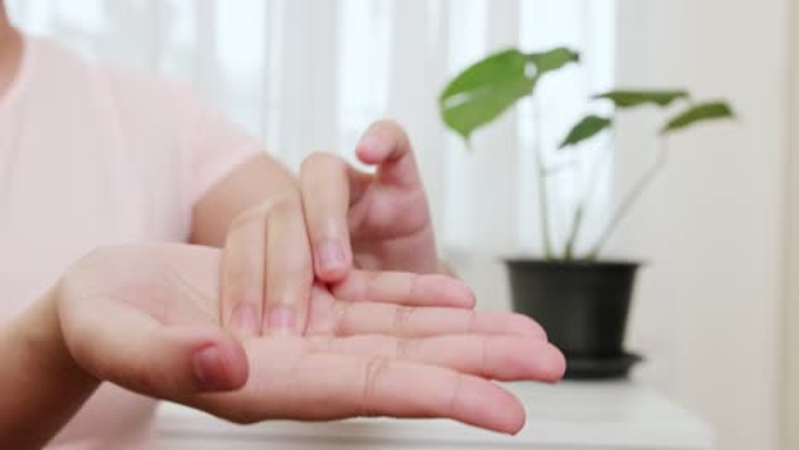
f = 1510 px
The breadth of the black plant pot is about 0.14 meters.
